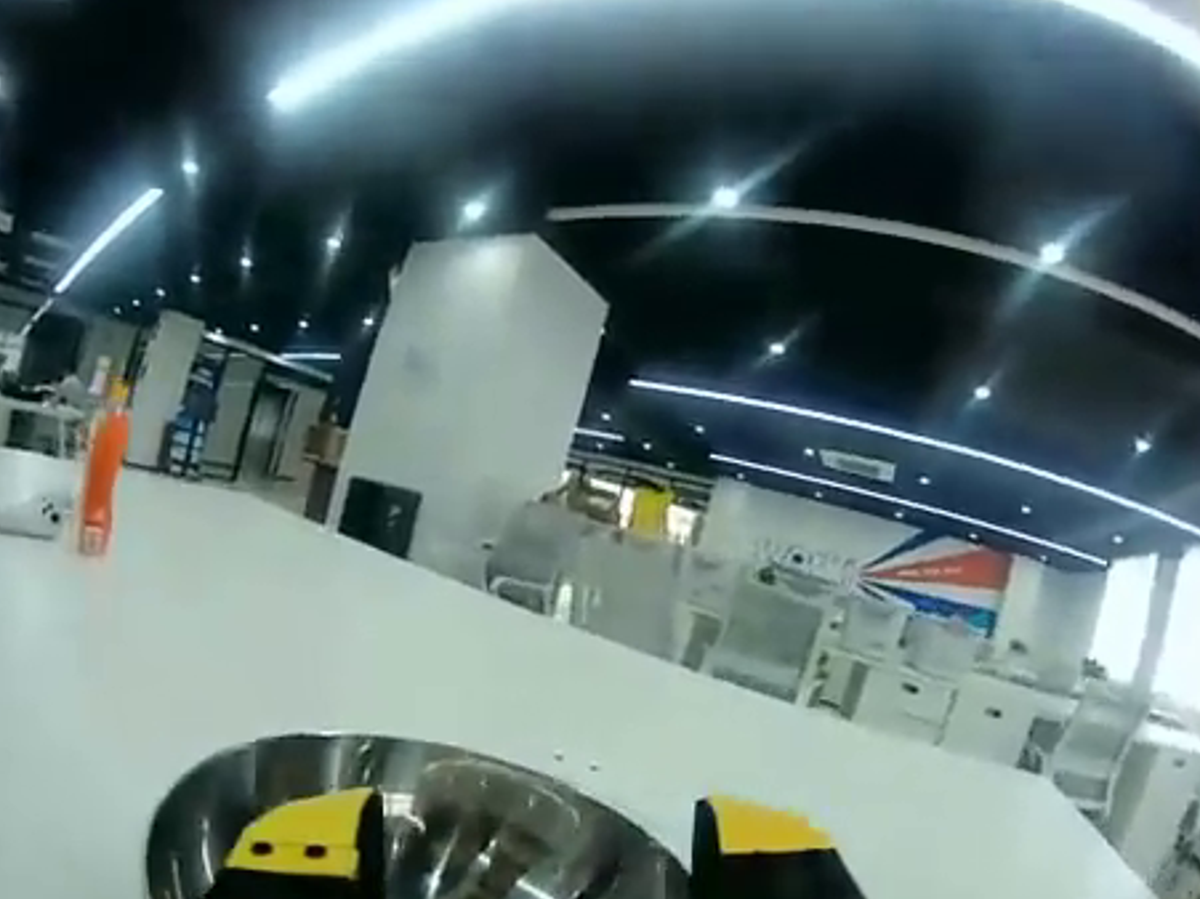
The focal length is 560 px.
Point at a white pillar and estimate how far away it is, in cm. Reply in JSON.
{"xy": [466, 416], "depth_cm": 307.0}
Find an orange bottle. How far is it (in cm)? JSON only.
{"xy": [113, 434], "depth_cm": 58.5}
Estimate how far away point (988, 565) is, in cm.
463.4
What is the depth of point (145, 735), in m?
0.301
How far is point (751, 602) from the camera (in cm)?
219.7
